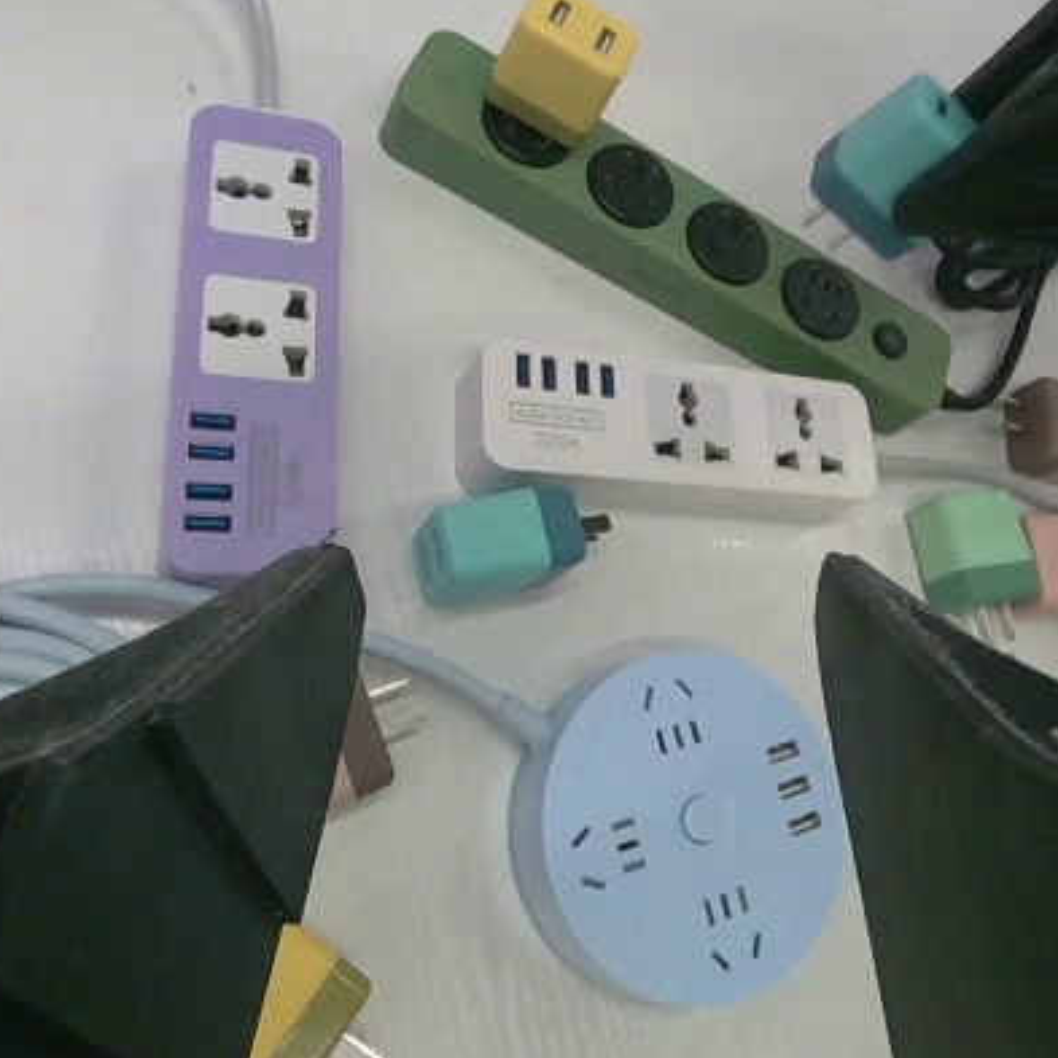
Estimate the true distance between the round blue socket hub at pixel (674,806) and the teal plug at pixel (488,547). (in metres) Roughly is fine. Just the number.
0.10
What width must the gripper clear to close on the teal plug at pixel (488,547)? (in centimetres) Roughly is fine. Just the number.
3
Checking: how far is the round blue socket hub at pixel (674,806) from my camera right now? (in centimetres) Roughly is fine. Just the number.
33
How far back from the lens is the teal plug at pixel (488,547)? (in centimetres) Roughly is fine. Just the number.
32
